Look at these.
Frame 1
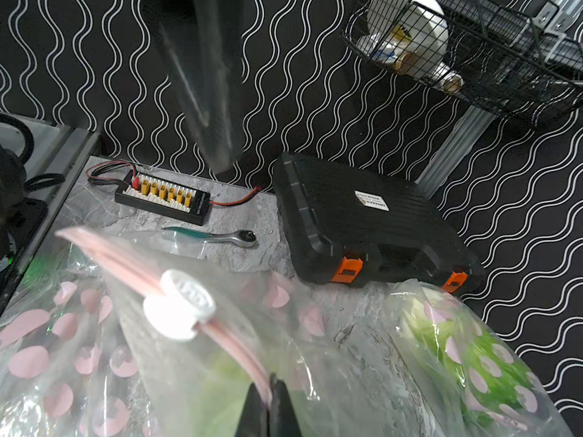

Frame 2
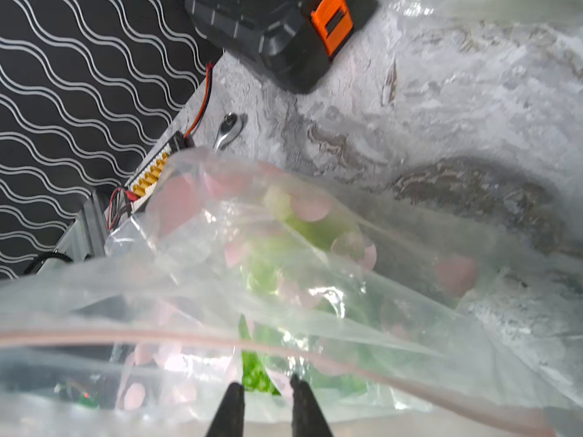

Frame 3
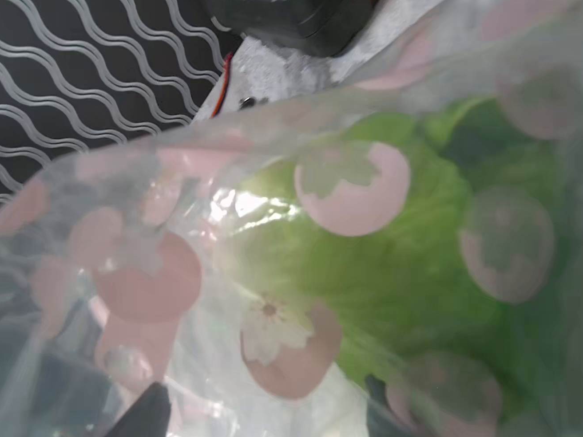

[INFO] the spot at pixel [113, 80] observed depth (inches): 16.5
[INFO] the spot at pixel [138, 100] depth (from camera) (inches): 17.6
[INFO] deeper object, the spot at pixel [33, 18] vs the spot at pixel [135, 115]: spot at pixel [135, 115]
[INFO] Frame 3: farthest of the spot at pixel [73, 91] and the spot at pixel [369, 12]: spot at pixel [73, 91]
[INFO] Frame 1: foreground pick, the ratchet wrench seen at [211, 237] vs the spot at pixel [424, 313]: spot at pixel [424, 313]
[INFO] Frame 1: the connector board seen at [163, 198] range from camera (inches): 18.2
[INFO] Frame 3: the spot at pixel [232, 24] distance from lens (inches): 14.5
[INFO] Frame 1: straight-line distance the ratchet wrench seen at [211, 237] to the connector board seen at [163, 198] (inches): 3.8
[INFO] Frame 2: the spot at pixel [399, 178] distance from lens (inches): 11.0
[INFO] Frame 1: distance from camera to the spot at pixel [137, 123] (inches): 21.1
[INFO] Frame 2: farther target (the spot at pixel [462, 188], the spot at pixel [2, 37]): spot at pixel [2, 37]
